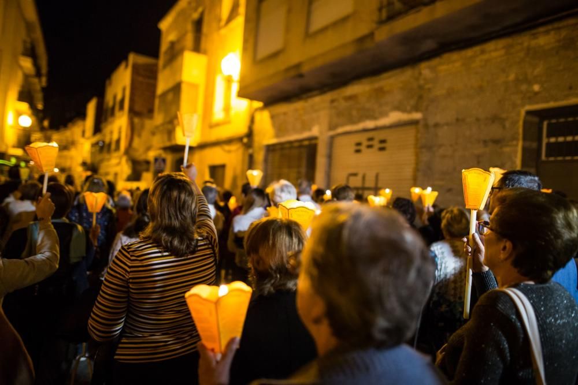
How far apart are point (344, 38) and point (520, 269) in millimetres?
8377

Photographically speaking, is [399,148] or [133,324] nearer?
[133,324]

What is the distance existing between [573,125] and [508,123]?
2.93 feet

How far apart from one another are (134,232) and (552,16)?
678 centimetres

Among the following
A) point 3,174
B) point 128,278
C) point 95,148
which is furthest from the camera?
point 95,148

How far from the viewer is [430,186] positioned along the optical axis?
788cm

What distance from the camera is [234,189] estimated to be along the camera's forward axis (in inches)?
594

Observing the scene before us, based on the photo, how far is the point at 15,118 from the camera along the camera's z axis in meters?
20.8

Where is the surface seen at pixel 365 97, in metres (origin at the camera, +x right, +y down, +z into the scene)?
(1.86, -2.31, 9.80)

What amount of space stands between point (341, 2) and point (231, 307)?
9.83 m

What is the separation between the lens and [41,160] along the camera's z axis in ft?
10.8

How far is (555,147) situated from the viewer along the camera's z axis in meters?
6.46

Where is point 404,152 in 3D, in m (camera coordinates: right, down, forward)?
(2.54, -0.87, 8.81)

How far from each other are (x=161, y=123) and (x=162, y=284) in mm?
20001

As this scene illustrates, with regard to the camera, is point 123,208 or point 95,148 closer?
point 123,208

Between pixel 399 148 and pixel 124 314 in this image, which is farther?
pixel 399 148

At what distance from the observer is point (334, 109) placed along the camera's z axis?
35.5 feet

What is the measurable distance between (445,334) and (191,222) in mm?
2677

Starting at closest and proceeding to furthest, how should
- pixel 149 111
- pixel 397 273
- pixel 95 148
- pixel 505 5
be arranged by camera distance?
pixel 397 273 < pixel 505 5 < pixel 149 111 < pixel 95 148

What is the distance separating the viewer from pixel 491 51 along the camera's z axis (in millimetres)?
7102

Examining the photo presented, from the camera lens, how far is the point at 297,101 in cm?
1227

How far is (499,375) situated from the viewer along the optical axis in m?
1.45

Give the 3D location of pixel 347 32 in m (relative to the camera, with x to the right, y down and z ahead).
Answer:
(1.32, -3.61, 9.04)
